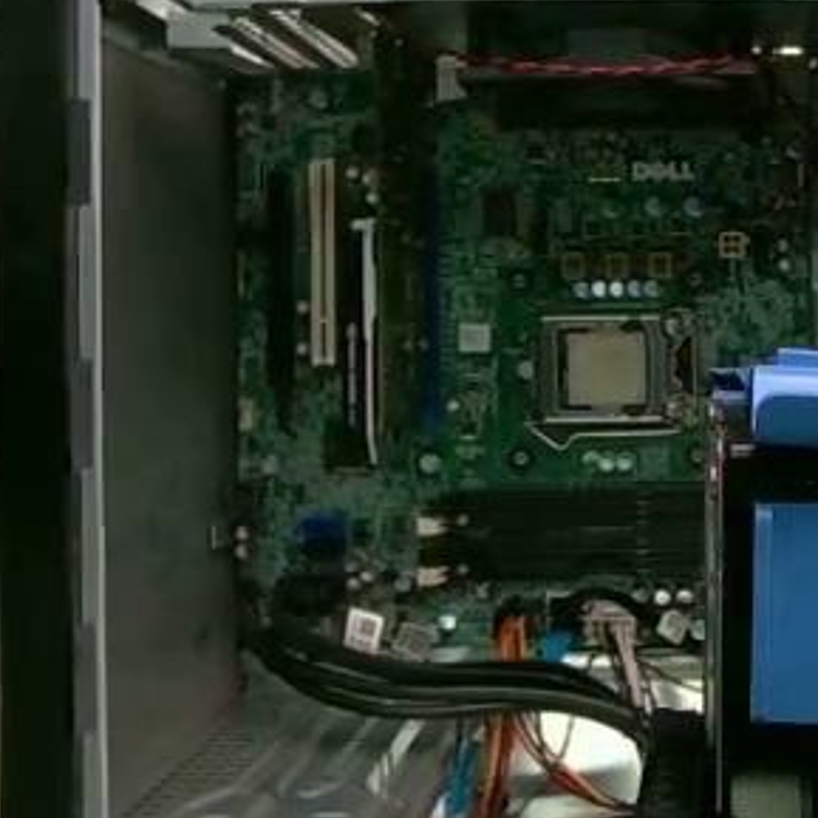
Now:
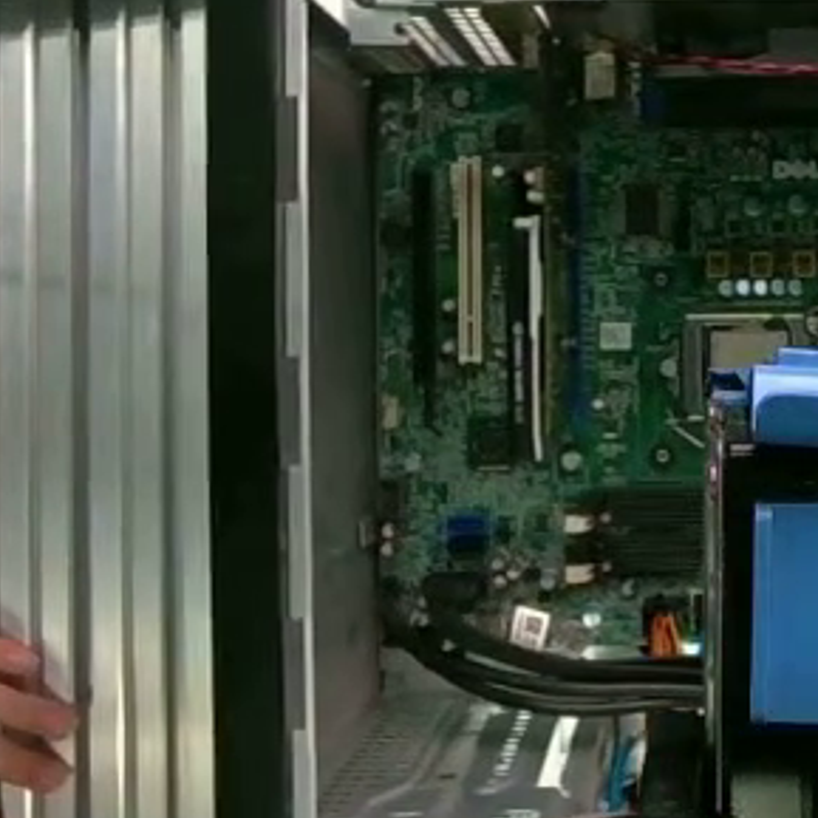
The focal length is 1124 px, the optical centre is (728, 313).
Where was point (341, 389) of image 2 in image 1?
[184, 391]
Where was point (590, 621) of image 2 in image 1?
[447, 623]
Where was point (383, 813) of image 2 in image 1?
[194, 816]
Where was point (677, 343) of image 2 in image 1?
[535, 345]
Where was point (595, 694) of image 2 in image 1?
[433, 698]
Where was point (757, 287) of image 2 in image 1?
[613, 288]
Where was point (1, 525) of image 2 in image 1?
out of view
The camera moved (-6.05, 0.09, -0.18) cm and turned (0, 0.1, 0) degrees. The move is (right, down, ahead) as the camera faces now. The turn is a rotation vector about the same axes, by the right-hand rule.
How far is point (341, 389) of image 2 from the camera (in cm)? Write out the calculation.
In image 1: (184, 391)
Lens distortion: small
With the camera's turn undone = (184, 391) rotated by (0, -0.1, 0) degrees = (182, 391)
Shift in x = 182 - 341 = -159 px
Pixels from centre = 182 - 728 = -546 px
Depth = (focal length · move right - pixels from centre · move ahead) / shift = (1124 · (-6.05) - (-546) · (-0.18)) / (-159) = (-6800.2 - 98.28) / (-159) = -6898.48 / (-159) = 43.4 cm
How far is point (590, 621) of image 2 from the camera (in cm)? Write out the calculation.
In image 1: (447, 623)
Lens distortion: small
With the camera's turn undone = (447, 623) rotated by (0, -0.1, 0) degrees = (445, 623)
Shift in x = 445 - 590 = -145 px
Pixels from centre = 445 - 728 = -283 px
Depth = (focal length · move right - pixels from centre · move ahead) / shift = (1124 · (-6.05) - (-283) · (-0.18)) / (-145) = (-6800.2 - 50.94) / (-145) = -6851.14 / (-145) = 47.2 cm
